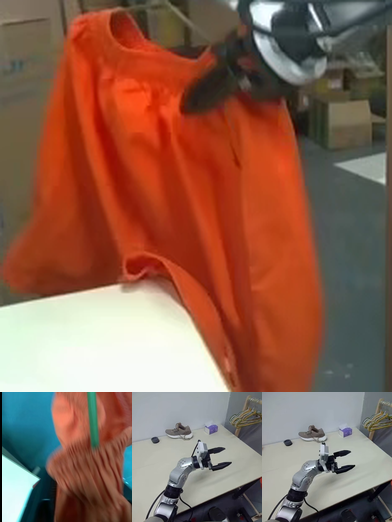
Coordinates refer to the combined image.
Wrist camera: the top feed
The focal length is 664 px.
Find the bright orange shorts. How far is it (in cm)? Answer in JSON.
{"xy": [171, 176], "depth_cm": 56.0}
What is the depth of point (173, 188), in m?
0.563
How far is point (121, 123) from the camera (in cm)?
55.8
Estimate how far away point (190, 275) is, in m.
0.569
